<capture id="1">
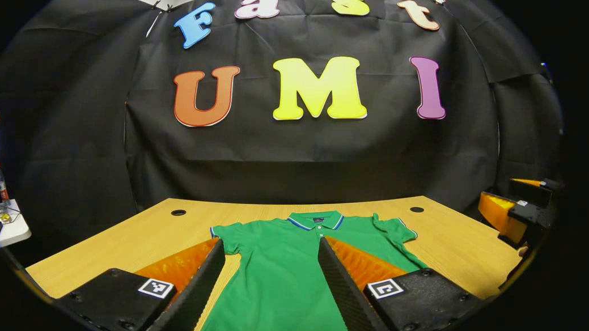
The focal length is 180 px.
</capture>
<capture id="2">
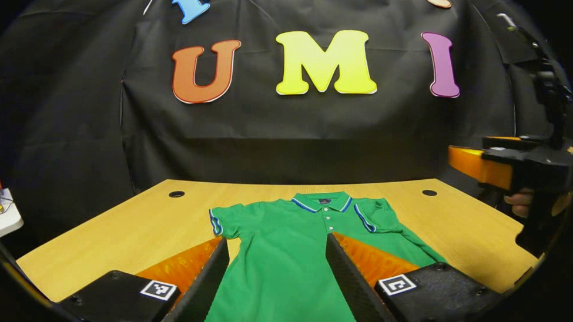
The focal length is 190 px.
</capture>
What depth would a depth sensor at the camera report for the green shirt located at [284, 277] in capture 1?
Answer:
279mm
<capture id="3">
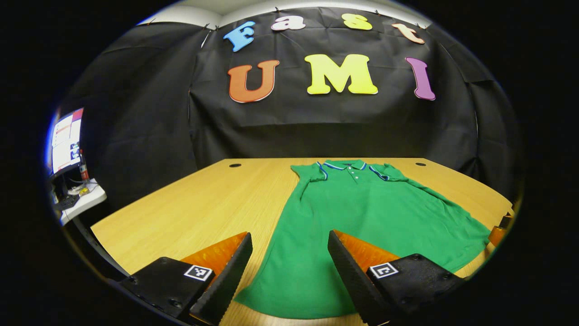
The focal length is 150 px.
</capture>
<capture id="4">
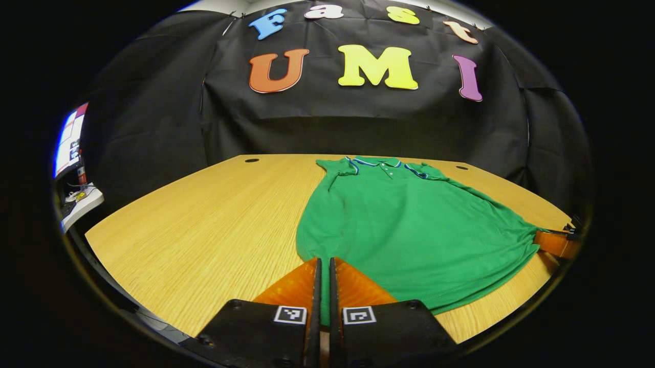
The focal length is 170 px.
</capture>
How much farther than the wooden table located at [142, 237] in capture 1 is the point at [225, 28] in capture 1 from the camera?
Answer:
241mm
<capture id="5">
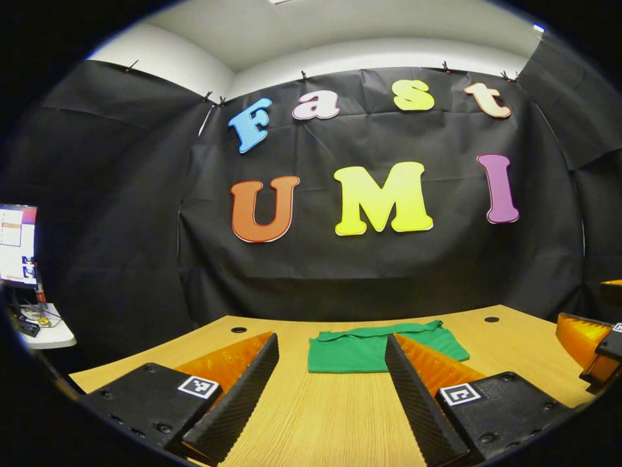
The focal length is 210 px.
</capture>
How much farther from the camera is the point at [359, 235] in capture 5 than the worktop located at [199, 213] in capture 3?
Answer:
428mm
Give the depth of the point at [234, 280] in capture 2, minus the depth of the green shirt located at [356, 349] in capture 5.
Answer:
-203mm
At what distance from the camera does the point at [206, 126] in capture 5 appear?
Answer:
940mm
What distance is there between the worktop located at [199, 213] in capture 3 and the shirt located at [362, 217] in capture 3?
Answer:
336mm
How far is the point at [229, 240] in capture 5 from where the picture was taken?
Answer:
804mm
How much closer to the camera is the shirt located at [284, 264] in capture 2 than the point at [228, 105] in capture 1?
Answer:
351mm
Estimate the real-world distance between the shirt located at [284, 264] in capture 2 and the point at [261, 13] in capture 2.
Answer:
896mm
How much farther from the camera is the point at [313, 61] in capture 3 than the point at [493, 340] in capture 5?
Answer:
245mm
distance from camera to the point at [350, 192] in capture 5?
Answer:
712mm
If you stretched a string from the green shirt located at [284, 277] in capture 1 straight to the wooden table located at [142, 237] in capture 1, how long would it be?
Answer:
403mm
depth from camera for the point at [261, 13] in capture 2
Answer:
517mm
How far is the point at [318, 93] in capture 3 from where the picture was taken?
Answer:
599mm
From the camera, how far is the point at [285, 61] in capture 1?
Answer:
593mm
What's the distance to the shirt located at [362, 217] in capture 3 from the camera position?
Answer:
226mm
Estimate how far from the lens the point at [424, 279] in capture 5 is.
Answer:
611mm
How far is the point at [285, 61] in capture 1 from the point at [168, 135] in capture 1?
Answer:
589mm
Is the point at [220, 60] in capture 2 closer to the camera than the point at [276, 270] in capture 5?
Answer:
yep
